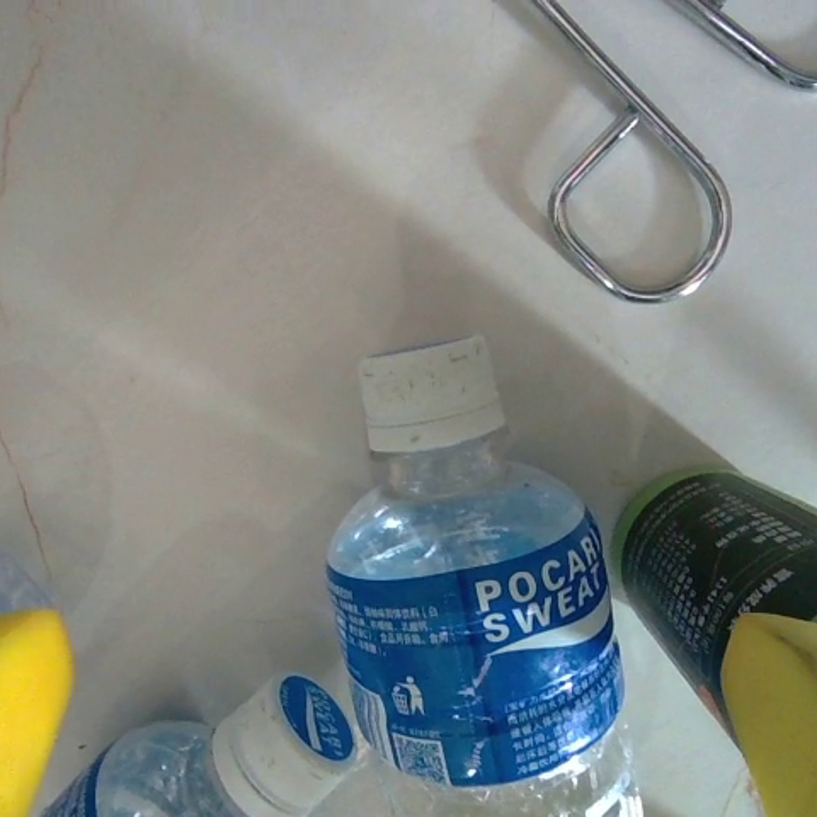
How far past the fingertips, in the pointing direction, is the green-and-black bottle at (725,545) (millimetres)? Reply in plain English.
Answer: Something like 43 millimeters.
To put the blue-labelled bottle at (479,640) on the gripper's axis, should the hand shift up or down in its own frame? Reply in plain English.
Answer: The gripper should go down.
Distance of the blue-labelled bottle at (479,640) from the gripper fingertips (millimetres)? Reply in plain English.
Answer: Approximately 37 millimeters.
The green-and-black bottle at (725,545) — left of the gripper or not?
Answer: no
